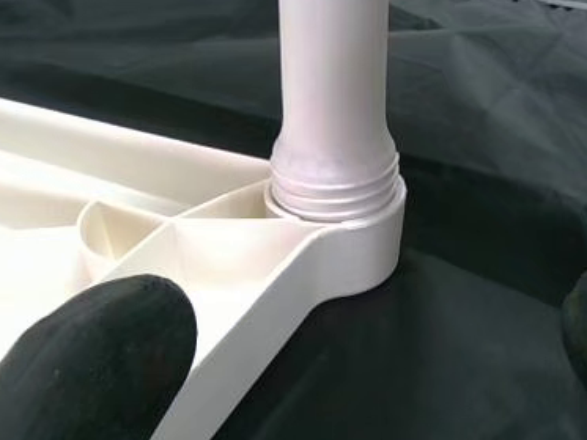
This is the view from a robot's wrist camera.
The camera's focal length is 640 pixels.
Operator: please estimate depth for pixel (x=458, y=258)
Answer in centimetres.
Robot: 25.5 centimetres
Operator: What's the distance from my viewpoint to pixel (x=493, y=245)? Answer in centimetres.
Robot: 25.8 centimetres
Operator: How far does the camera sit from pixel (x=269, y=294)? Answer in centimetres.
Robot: 19.8 centimetres
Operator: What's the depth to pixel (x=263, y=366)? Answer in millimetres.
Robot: 206 millimetres
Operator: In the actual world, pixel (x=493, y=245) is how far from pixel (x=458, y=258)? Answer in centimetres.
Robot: 1.6 centimetres
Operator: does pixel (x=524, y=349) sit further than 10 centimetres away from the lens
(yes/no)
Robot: yes
